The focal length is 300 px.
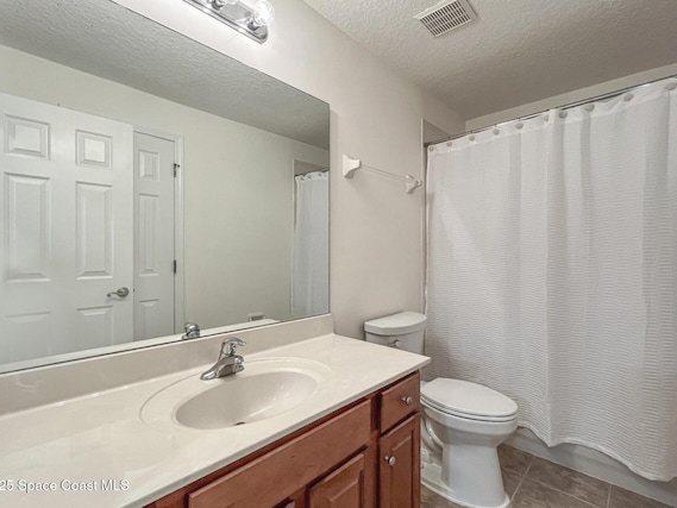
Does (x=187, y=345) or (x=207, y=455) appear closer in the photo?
(x=207, y=455)

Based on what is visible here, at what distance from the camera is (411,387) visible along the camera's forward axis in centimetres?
106

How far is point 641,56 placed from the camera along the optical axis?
1.67 meters

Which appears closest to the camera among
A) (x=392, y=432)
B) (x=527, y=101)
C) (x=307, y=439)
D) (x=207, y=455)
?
(x=207, y=455)

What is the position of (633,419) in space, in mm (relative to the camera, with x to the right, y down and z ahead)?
(1405, 786, 1368)

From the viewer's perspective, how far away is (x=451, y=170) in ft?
6.62

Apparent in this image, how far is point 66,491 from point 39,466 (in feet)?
0.39

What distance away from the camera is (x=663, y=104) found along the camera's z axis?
130 cm

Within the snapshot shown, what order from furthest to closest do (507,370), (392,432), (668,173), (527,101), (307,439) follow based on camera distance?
(527,101), (507,370), (668,173), (392,432), (307,439)

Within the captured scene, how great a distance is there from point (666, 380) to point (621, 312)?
0.32 m

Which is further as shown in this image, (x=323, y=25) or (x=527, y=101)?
(x=527, y=101)

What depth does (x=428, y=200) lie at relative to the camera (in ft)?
7.00

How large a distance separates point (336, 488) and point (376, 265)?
112 centimetres

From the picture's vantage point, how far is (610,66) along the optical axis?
1766mm

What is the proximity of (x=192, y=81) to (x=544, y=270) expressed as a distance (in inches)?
74.1

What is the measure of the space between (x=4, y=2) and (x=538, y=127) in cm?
216

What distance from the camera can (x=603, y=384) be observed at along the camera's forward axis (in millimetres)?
1462

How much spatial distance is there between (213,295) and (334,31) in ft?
4.56

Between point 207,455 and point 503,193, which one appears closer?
point 207,455

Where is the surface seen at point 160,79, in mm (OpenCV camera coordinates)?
(-581, -573, 1013)

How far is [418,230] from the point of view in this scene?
2.08 metres

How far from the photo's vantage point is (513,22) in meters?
1.45

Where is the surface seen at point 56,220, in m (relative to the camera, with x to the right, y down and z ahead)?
(-0.74, -0.09, 0.83)
